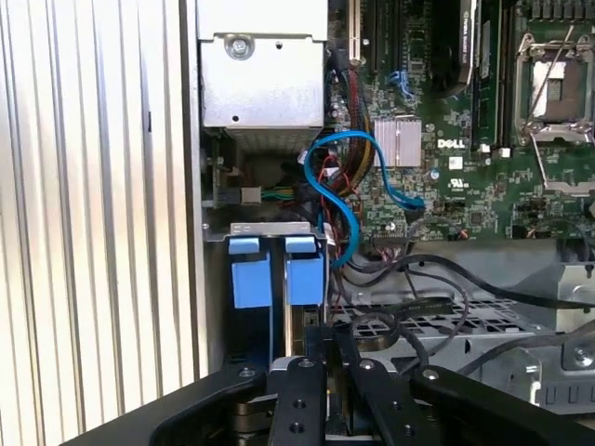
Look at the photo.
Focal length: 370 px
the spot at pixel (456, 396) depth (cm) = 8.8
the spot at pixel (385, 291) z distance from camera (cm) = 36.8
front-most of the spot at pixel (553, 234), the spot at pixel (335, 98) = spot at pixel (335, 98)
